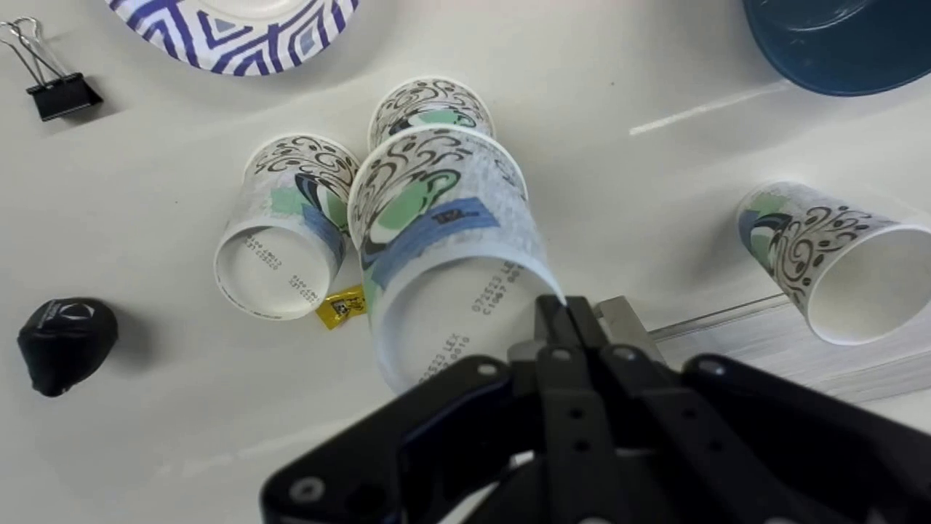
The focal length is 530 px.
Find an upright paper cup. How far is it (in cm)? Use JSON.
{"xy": [832, 250], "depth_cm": 32.4}
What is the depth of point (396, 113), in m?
0.317
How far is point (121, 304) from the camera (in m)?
0.410
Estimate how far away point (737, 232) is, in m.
0.436
